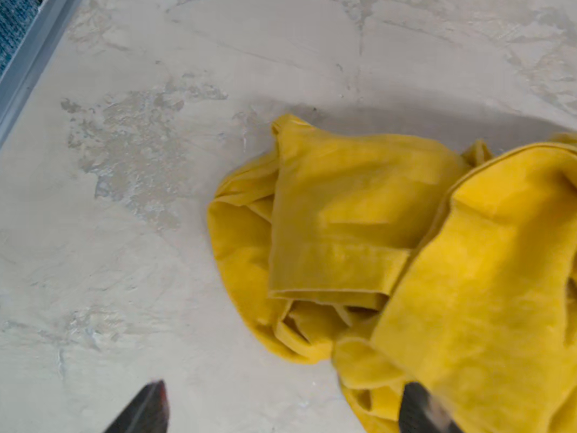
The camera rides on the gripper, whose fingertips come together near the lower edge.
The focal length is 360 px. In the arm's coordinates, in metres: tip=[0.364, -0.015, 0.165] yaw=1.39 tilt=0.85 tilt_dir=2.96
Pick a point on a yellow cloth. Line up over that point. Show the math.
Yellow cloth: pixel (466, 273)
Where the gripper would land: (278, 375)
Error right in the image: about 0.082 m
Error up in the image: about 0.042 m
Image right, in the arm's axes = (cos(yaw), sin(yaw)) = (cos(1.39), sin(1.39)) = (0.180, 0.984)
Image up, in the arm's axes = (-sin(yaw), cos(yaw)) = (-0.984, 0.180)
Move = error right * image right + error up * image up = 0.082 * (0.180, 0.984) + 0.042 * (-0.984, 0.180) = (-0.027, 0.088) m
New position = tip + move = (0.364, -0.015) + (-0.027, 0.088) = (0.337, 0.073) m
Length of the move = sqrt((-0.027)^2 + 0.088^2) = 0.092 m
Lined up before the move (within 0.02 m)? 0.092 >= 0.02, so no
